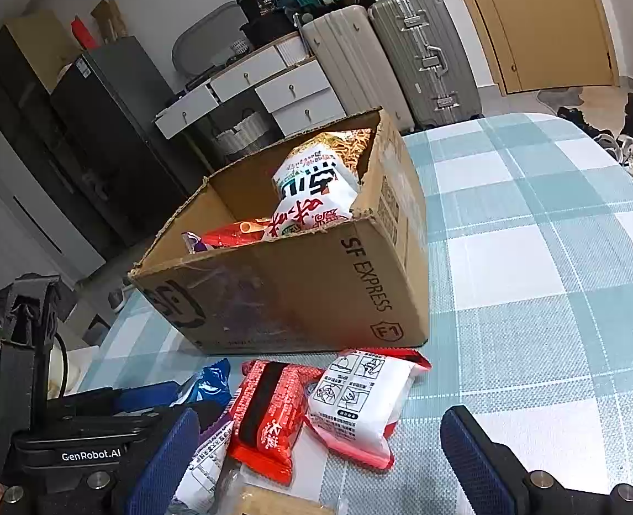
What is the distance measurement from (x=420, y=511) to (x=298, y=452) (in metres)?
0.090

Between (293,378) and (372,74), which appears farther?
(372,74)

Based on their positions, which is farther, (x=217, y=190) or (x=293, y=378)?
(x=217, y=190)

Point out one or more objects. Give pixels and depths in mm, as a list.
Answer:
- teal plaid table [552,269]: 209 mm
- white-and-red pack [359,409]: 168 mm
- box [304,282]: 196 mm
- red pack [271,419]: 187 mm

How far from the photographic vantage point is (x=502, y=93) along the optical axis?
78.09 inches

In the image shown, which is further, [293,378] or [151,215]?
[151,215]

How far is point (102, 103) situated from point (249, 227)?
229.9cm

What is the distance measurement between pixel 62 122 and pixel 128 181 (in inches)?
32.62

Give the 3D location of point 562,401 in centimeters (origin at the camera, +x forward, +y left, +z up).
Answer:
(13.9, -13.8, -7.3)

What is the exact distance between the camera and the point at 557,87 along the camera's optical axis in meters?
1.839

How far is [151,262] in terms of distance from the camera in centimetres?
27.8

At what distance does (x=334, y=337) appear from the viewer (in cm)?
23.0

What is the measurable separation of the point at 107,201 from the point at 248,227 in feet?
9.369

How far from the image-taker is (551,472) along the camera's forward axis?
114 millimetres

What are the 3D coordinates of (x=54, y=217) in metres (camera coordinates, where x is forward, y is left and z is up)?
(2.631, 2.584, 0.538)

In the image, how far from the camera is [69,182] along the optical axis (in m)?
2.368

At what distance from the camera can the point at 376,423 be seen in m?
0.158

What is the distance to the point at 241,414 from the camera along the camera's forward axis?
196 mm
